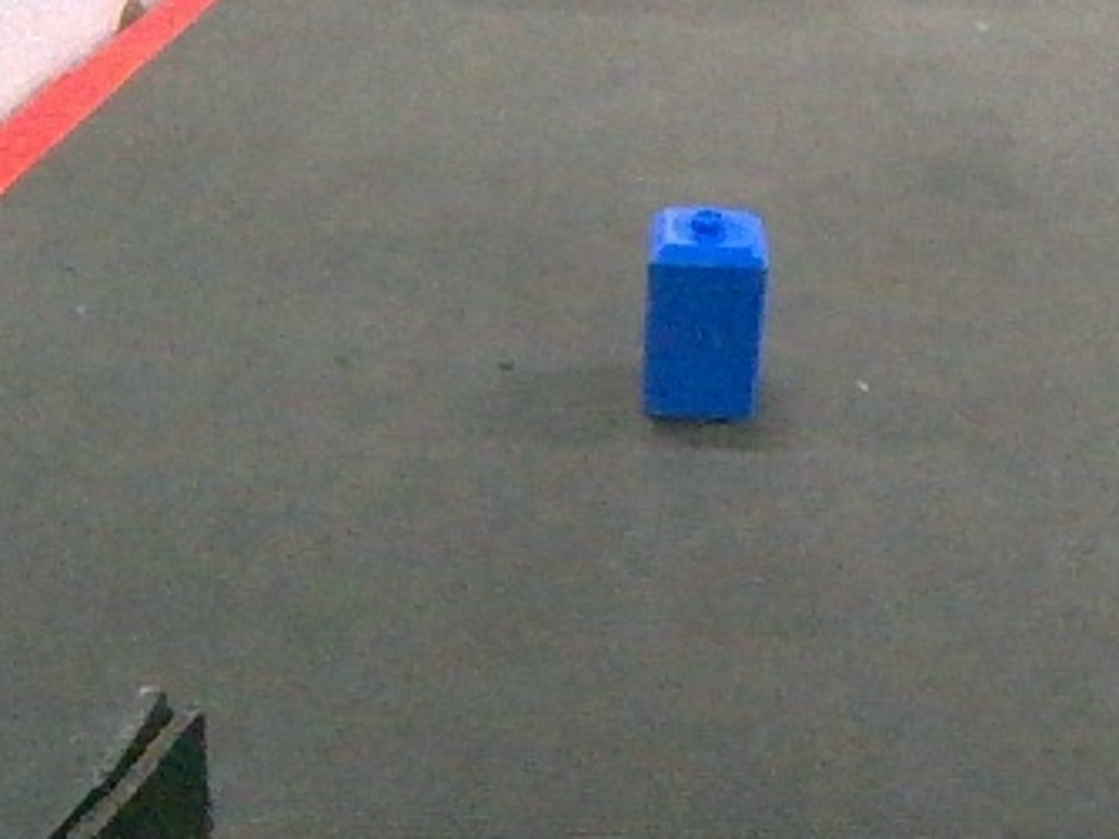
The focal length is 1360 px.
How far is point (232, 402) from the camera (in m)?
0.549
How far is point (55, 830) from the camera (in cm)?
8.5
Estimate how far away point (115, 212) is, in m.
0.708
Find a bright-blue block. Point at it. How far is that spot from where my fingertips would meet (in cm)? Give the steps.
Where the fingertips would meet: pixel (770, 714), depth: about 10.0 cm
Bright-blue block: pixel (699, 325), depth: about 52.9 cm
Ahead = object depth - fingertip depth = 52.9 - 10.0 = 42.9 cm
Right of the fingertips: about 1.0 cm
Down from the fingertips: about -5.5 cm
Distance = sqrt(ahead^2 + right^2 + down^2) = sqrt(42.9^2 + 1.0^2 + (-5.5)^2) = 43.3 cm
